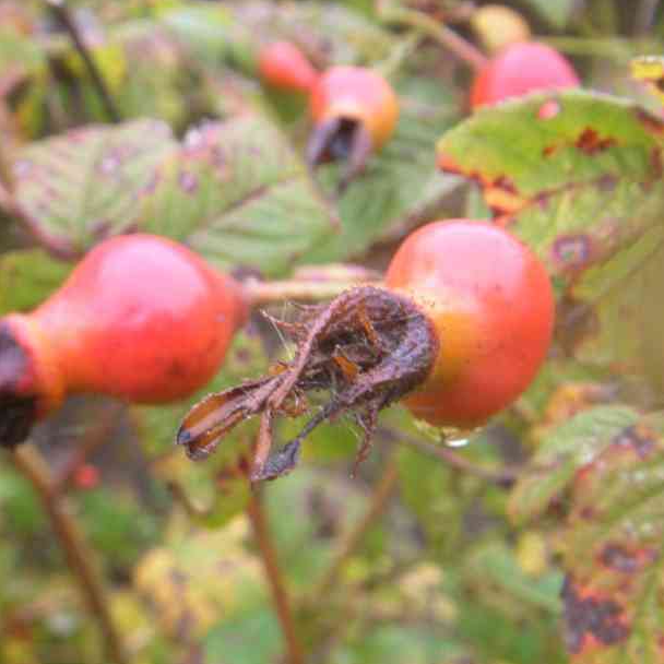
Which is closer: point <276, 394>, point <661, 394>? Point <276, 394>.
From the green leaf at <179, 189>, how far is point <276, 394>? ~4.8 centimeters.
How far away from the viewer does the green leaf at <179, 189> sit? ~16.1 centimeters.
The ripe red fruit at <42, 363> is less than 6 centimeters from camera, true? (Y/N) N.
